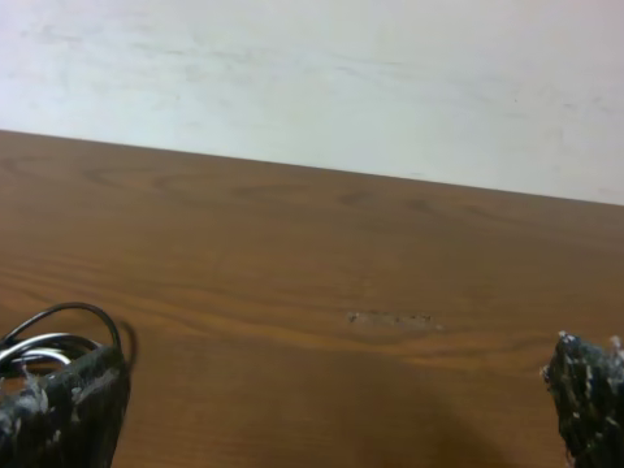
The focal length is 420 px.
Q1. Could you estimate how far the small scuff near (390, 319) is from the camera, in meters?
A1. 0.352 m.

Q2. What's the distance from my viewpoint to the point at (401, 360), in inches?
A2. 12.4 in.

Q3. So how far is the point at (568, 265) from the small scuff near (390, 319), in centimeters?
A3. 22.8 cm.

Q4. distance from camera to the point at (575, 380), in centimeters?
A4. 8.3 cm.

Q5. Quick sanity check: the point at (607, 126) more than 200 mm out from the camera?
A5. Yep.

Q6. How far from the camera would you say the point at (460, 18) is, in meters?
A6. 0.478 m.

